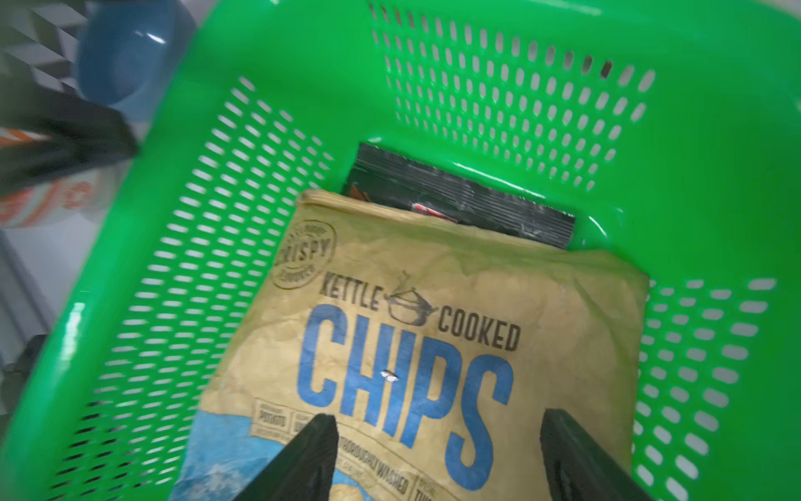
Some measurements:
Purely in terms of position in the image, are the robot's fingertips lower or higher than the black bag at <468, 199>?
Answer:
In the image, the robot's fingertips appear lower than the black bag at <468, 199>.
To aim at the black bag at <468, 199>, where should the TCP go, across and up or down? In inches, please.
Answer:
The end effector points straight at the black bag at <468, 199> after shifting 1.1 inches right and 1.5 inches up.
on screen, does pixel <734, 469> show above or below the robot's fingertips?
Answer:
In the image, pixel <734, 469> is below the robot's fingertips.
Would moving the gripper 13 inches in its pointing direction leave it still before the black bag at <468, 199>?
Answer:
no
